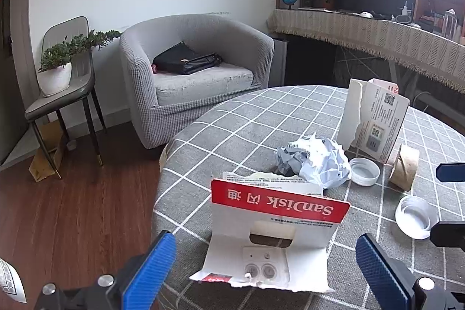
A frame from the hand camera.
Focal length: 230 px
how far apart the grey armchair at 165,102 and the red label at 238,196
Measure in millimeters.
887 mm.

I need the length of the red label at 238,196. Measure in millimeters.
74 mm.

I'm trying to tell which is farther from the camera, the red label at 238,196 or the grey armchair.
The grey armchair.

